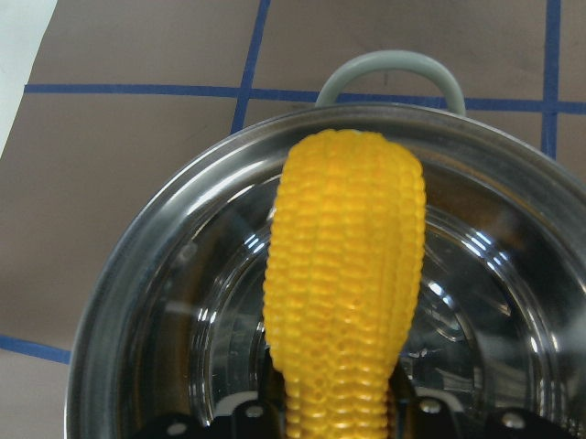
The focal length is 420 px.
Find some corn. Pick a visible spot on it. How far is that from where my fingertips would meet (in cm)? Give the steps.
Where the fingertips would meet: at (328, 372), depth ≈ 16.0 cm
Corn: at (349, 228), depth ≈ 13.8 cm
Forward = object depth − fingertip depth = 13.8 − 16.0 = -2.2 cm
Right of the fingertips ≈ 0.5 cm
Down from the fingertips ≈ -5.5 cm
Total distance = √(forward² + right² + down²) = √((-2.2)² + 0.5² + (-5.5)²) = 5.9 cm
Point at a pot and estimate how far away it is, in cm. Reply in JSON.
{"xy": [487, 260], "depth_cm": 20.8}
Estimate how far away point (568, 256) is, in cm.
17.1
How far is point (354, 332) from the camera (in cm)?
13.3
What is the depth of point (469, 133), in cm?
18.0
